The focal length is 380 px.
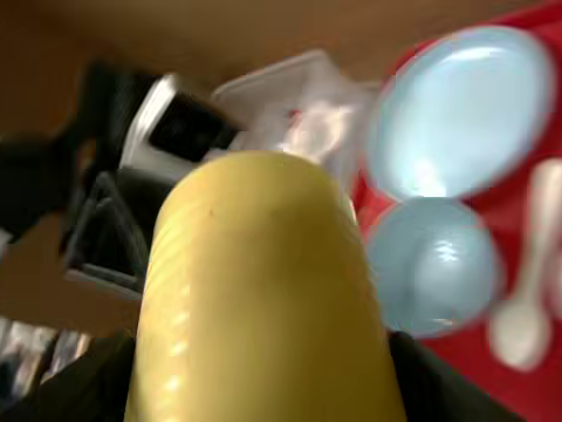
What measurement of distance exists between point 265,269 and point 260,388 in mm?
22

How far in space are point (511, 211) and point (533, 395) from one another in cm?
13.9

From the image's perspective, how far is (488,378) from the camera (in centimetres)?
29.8

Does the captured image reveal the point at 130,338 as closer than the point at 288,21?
Yes

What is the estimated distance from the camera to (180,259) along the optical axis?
0.280 feet

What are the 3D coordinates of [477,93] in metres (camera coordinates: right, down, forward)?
(0.194, -0.117, 0.384)

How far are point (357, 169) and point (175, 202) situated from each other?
40.9 centimetres

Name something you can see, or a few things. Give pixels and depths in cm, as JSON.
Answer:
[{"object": "cup", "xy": [259, 294], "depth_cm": 7.6}]

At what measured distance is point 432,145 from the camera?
0.407 metres

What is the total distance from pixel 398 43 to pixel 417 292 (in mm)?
331

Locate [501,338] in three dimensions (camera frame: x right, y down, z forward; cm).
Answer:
(16.7, 9.6, 29.6)

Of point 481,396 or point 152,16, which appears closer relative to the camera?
point 481,396

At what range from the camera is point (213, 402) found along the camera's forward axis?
6.8cm

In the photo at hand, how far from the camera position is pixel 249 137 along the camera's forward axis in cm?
73.8

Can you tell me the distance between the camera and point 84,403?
6.6cm

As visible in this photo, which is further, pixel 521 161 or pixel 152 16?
pixel 152 16

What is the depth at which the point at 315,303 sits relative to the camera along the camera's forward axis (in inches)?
3.06

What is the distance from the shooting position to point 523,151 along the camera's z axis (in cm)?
32.9
